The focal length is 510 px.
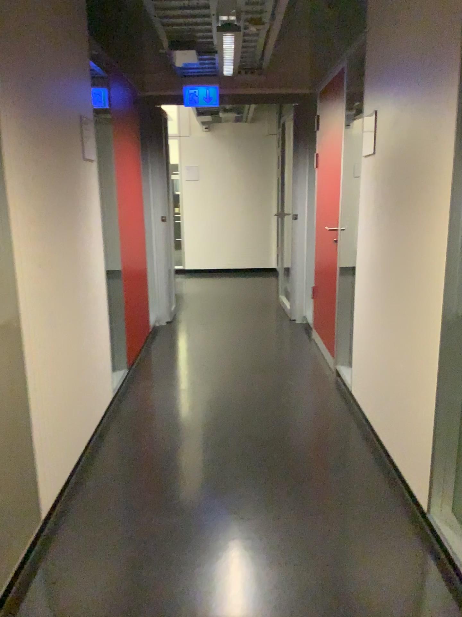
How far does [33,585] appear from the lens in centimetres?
178

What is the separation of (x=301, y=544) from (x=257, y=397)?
1.45m

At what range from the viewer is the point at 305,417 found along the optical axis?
3.04 meters

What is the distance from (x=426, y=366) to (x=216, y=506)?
1053mm

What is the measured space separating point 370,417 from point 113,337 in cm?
171

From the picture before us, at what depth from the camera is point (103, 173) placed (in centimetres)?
320

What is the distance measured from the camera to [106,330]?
315 centimetres

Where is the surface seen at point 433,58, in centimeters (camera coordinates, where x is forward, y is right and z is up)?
(181, 72, 86)

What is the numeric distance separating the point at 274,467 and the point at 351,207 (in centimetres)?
178

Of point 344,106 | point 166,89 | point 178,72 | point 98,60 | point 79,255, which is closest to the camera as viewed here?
point 79,255

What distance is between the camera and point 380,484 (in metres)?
2.36

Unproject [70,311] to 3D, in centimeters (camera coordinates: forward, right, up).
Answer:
(241, -75, -4)

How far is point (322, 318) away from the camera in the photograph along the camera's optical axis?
151 inches

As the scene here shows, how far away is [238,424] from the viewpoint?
2.98 metres

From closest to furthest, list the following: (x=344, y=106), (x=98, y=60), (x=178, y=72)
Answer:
(x=98, y=60) → (x=344, y=106) → (x=178, y=72)

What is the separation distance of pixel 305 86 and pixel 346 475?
357cm

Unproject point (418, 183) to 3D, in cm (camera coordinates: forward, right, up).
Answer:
(198, 73, 46)

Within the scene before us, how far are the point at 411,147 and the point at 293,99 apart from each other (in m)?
3.12

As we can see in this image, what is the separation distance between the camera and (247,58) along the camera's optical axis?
12.7ft

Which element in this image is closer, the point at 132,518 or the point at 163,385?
the point at 132,518

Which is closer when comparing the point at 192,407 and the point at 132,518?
the point at 132,518

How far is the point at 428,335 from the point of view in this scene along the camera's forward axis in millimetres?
1865

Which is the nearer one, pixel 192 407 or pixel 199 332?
pixel 192 407
